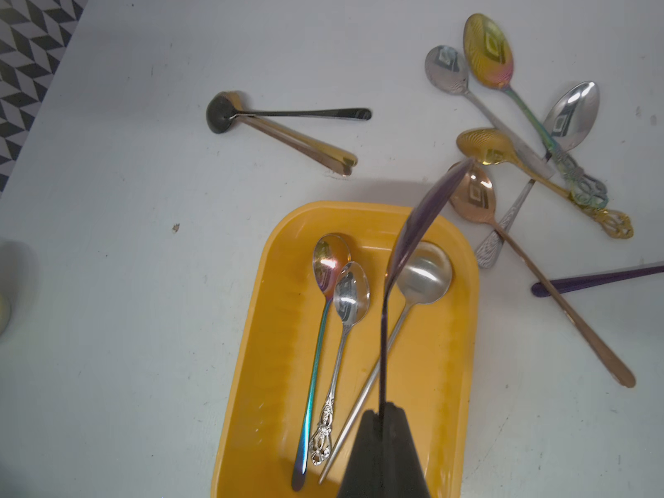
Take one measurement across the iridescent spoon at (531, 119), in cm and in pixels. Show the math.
Actual span ≈ 20.5 cm
Edge pixels: (466, 21), (591, 207)
Span in the image = √((591 - 466)² + (207 - 21)²) = 224 px
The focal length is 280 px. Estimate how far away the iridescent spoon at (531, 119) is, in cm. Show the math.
Distance = focal length · actual span / span in the image = 280 · 20.5 / 224 = 25.6 cm
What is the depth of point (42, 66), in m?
0.432
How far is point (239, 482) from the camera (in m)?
0.209
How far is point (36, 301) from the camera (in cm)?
34.5
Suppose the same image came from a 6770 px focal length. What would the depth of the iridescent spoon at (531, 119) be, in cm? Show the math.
Distance = focal length · actual span / span in the image = 6770 · 20.5 / 224 = 619.6 cm
